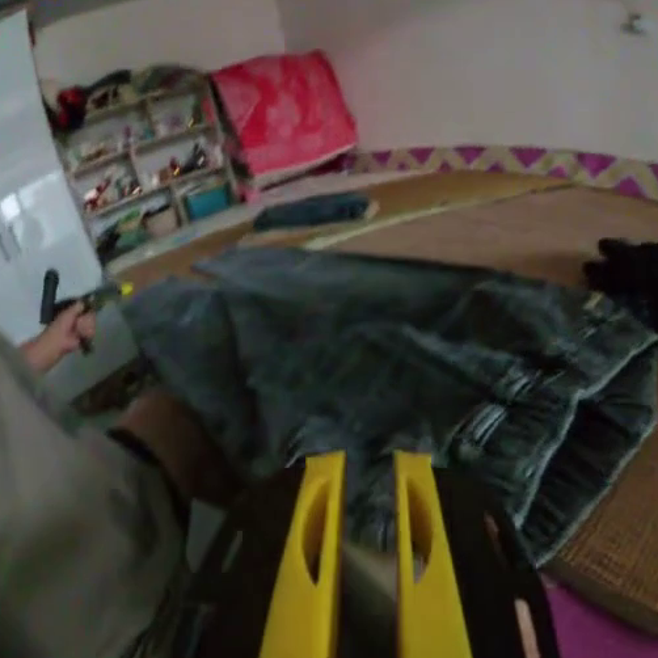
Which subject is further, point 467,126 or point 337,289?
point 467,126

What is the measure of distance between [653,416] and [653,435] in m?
0.024

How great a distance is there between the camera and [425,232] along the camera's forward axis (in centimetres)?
93.5

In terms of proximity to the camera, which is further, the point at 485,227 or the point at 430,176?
the point at 430,176

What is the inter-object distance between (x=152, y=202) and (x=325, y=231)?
2289mm

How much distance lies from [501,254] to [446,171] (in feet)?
5.478

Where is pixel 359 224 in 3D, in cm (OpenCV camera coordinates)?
(8.2, -30.4, 108.7)

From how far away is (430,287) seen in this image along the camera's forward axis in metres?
0.564

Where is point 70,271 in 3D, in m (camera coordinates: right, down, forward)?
(-1.582, -0.463, 2.067)

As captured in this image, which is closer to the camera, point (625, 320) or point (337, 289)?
point (625, 320)

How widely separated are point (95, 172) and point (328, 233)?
8.224 ft

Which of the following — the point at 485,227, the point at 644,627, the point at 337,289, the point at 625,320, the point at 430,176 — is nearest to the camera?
the point at 644,627

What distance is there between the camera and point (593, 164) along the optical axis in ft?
4.876

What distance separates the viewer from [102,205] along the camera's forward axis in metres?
2.593

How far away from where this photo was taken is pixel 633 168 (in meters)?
1.316

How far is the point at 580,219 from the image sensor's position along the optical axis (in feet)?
3.070

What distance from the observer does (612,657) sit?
4.59 inches

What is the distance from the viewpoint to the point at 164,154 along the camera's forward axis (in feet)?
8.800

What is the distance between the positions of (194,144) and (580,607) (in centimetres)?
330.0

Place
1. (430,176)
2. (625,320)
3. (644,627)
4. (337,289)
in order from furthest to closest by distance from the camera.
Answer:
(430,176) → (337,289) → (625,320) → (644,627)

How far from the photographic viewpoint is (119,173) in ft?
8.543

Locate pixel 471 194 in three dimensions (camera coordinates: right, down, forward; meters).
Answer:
(0.511, -0.537, 1.350)
